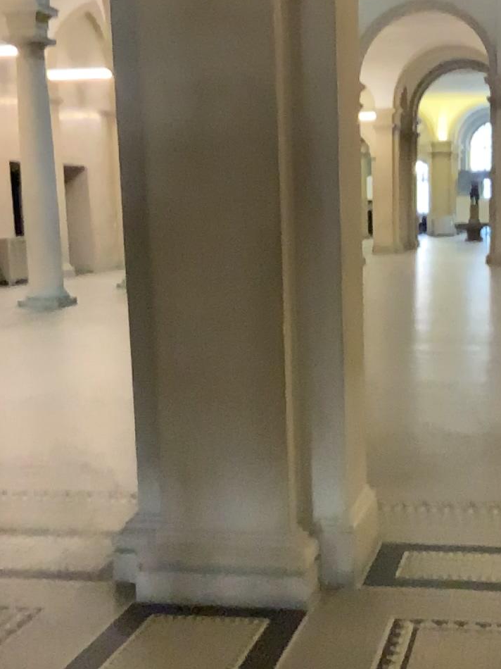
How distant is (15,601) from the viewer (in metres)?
4.43

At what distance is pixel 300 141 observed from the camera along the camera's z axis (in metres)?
4.32

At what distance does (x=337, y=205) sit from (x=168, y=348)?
2.92 feet

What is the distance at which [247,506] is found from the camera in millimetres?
4374

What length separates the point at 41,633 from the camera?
4.11 m

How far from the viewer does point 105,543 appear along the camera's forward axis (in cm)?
491

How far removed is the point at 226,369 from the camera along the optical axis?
14.3 ft

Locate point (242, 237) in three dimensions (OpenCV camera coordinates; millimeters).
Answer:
(-28, -363, 4280)

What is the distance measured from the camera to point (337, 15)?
4.55 m

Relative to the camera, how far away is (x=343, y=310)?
461 cm

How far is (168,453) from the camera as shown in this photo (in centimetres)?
443

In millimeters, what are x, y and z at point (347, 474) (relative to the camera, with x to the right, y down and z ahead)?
(402, 580, 4619)

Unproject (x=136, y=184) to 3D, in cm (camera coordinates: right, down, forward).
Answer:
(-43, -56, 436)
